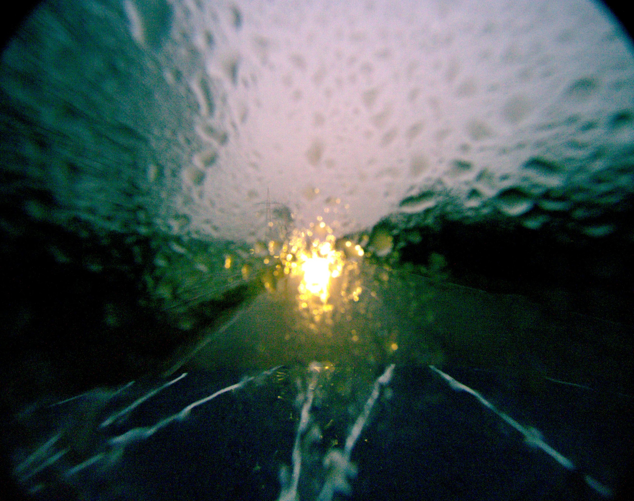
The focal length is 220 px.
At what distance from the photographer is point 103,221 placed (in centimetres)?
592

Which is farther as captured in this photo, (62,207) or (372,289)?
(372,289)

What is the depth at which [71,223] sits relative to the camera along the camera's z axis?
437 cm

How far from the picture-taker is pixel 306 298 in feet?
26.4

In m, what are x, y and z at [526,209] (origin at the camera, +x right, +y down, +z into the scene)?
(10.72, -2.25, 11.43)

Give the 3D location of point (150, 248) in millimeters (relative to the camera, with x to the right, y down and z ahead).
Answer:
(-4652, -123, 6168)

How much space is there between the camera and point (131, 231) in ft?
19.8

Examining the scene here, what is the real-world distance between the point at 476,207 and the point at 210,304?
1689 cm

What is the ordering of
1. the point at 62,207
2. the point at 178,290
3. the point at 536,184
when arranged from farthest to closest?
the point at 178,290 → the point at 536,184 → the point at 62,207

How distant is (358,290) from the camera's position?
9180mm

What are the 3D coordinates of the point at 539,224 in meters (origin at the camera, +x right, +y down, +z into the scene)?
(9.81, -1.26, 9.89)

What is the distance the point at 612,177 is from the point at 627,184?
0.57 metres

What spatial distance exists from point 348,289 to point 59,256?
8.25 metres

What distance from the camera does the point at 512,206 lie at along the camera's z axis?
468 inches

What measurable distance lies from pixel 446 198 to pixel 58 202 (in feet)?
103

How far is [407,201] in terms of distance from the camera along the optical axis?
3584 cm

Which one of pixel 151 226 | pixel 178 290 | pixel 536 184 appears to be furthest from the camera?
pixel 178 290

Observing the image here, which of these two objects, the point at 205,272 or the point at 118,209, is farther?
the point at 205,272

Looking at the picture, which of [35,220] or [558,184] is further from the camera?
[558,184]

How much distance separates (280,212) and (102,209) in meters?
27.4

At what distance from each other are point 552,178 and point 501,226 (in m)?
2.90

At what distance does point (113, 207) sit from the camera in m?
6.06

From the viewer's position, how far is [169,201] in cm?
719
